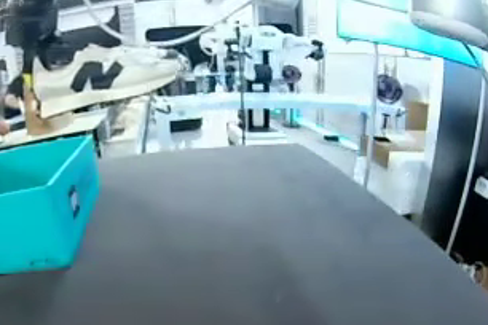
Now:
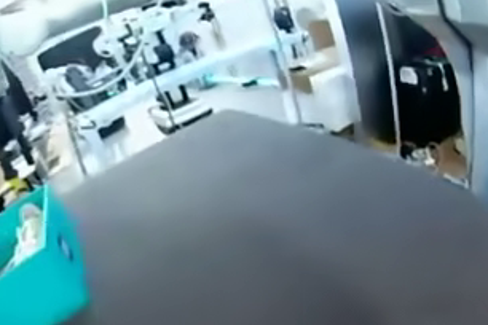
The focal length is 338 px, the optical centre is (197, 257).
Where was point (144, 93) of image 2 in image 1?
[228, 102]
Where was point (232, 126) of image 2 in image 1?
[299, 160]
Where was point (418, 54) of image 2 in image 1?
out of view
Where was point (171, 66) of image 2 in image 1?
[264, 88]
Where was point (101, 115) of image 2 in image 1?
[179, 105]
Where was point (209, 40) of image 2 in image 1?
[310, 81]
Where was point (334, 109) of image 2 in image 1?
[401, 192]
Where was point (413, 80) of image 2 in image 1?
[486, 194]
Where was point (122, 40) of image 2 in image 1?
[228, 44]
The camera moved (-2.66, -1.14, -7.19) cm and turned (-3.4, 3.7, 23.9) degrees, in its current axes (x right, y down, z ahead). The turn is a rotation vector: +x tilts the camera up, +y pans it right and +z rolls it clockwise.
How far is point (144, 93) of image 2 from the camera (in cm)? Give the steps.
Same point in image 1: (228, 102)
Lens distortion: too large to triangulate
Estimated depth ≈ 225.9 cm
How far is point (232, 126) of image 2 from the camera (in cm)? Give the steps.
Same point in image 1: (299, 160)
Lens distortion: too large to triangulate
Estimated depth ≈ 99.9 cm
